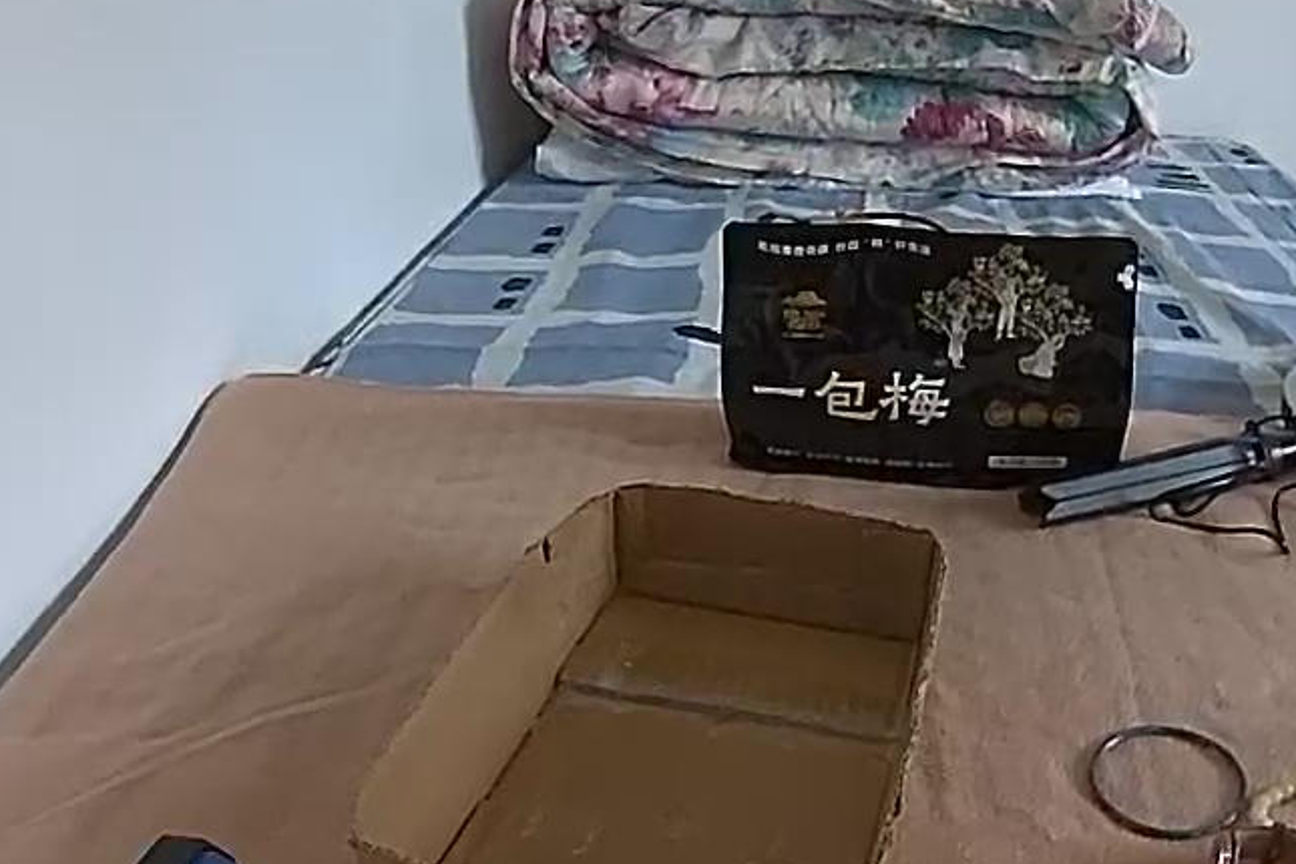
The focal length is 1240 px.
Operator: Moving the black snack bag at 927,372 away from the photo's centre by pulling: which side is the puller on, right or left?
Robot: right
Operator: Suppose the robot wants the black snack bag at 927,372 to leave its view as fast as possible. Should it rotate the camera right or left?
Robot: left
